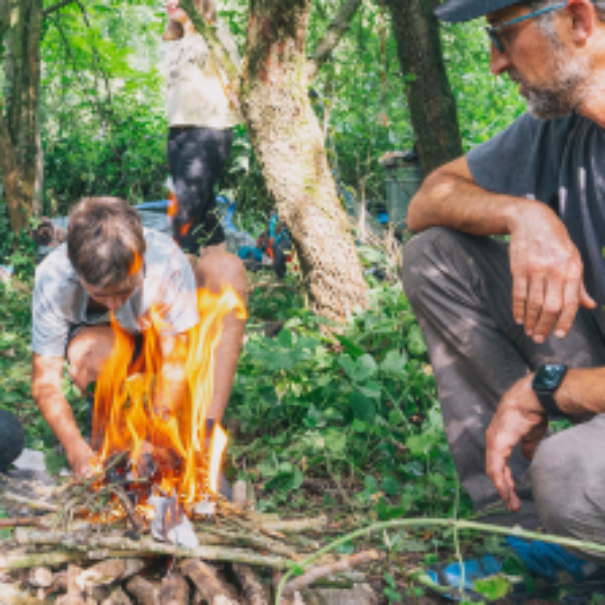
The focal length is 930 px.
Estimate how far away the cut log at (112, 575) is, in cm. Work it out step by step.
Edges: (79, 583), (145, 558)
True size ~ 19.5 cm
Apparent size = sqrt((145 - 79)**2 + (583 - 558)**2) = 71 px
Distance = focal length * true size / apparent size = 930 * 19.5 / 71 = 255.4 cm
